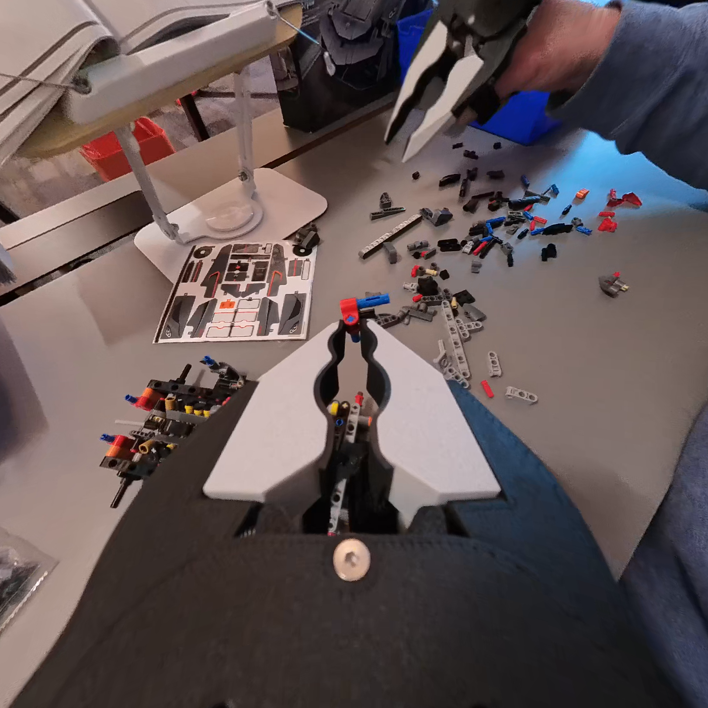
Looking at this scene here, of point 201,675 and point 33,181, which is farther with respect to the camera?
point 33,181

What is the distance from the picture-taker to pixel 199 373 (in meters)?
0.285

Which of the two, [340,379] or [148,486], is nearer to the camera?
[148,486]

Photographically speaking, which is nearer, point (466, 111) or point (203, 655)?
point (203, 655)

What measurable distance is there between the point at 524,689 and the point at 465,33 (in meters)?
0.424

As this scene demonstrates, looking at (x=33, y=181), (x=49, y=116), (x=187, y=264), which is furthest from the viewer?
(x=33, y=181)

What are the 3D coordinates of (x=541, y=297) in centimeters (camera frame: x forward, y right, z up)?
(30.5, 19.2, 5.8)

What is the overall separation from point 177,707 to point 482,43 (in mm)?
414

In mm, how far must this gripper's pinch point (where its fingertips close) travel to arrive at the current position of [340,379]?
128

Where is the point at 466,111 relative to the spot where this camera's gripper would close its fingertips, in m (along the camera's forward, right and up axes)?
(0.146, 0.113, 0.227)

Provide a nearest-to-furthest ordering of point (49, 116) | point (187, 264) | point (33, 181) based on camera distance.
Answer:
point (49, 116) → point (187, 264) → point (33, 181)

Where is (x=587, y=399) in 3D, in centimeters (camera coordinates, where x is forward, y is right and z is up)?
(24.8, 19.6, -3.8)

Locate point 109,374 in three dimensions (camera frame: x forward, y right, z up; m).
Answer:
(0.290, -0.239, -0.020)

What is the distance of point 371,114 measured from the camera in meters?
0.543

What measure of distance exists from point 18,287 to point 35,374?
0.151 metres

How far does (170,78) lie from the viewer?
0.768 ft

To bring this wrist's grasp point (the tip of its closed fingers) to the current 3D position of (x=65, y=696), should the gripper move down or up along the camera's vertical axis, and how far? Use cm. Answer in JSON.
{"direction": "down", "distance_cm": 5.8}

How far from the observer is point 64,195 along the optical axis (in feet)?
6.172

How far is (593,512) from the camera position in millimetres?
207

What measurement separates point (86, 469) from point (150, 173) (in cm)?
47.0

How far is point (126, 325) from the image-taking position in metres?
0.321

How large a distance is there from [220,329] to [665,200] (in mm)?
553

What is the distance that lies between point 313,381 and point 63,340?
0.369 m

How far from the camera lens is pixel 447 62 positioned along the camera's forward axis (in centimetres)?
29.2

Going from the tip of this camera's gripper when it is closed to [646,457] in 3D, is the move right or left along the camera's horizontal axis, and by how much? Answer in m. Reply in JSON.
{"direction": "right", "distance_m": 0.219}

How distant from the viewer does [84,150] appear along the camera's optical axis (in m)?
1.676

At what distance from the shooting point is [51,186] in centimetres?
196.4
